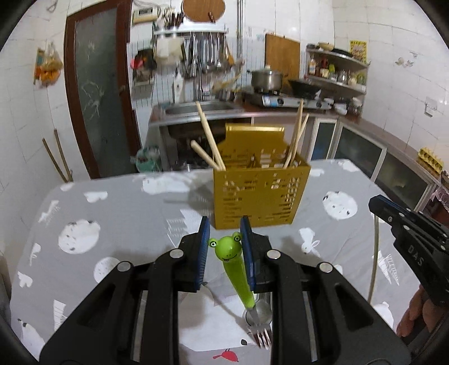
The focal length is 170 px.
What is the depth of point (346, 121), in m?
1.167
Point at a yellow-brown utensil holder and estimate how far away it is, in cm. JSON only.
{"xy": [265, 191], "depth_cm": 26.0}
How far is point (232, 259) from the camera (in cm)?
10.3
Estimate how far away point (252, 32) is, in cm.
113.4
